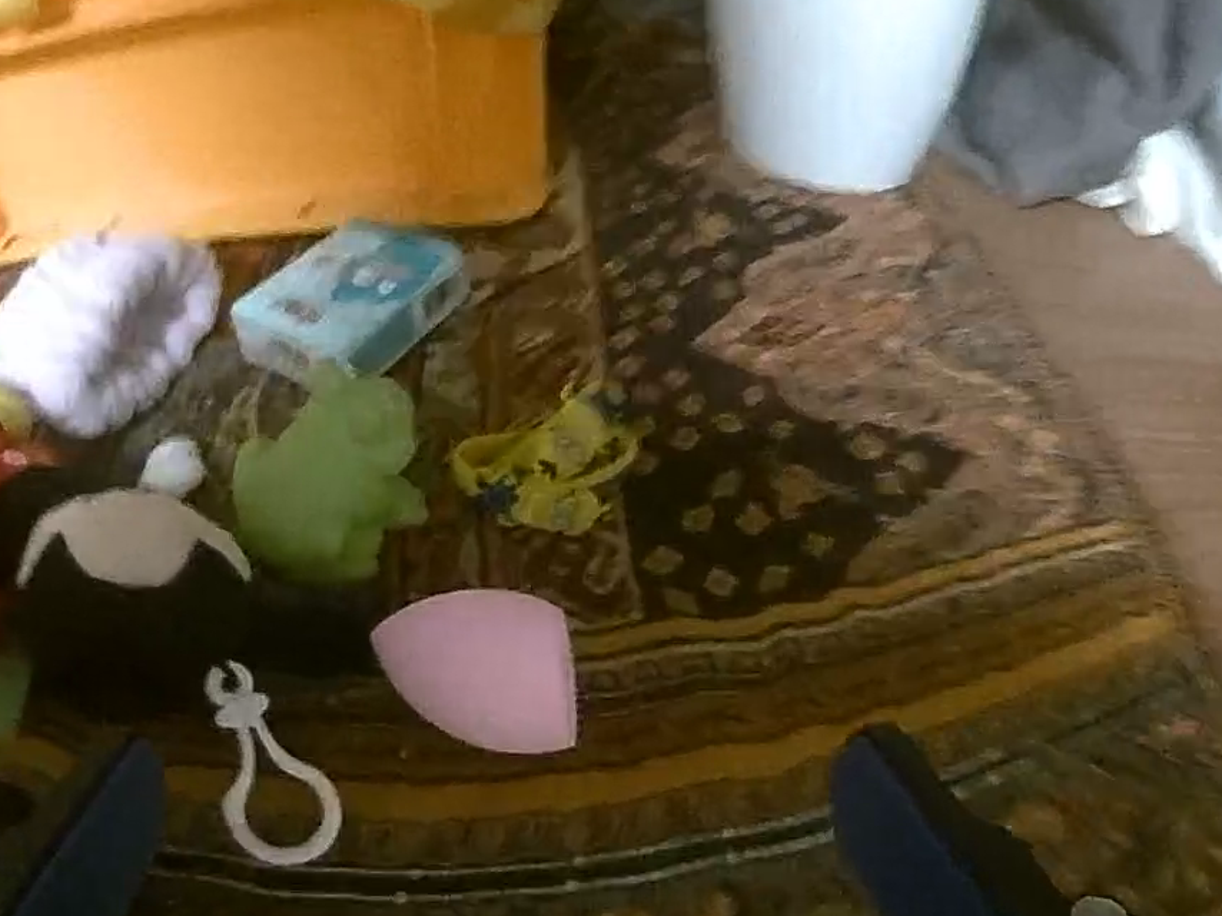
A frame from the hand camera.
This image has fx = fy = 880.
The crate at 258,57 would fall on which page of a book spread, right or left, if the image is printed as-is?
left
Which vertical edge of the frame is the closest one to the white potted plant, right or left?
right
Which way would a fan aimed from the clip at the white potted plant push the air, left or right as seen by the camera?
right
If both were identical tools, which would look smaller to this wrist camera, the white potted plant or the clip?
the white potted plant
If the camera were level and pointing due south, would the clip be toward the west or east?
east
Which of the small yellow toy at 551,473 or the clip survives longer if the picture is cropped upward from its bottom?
the small yellow toy
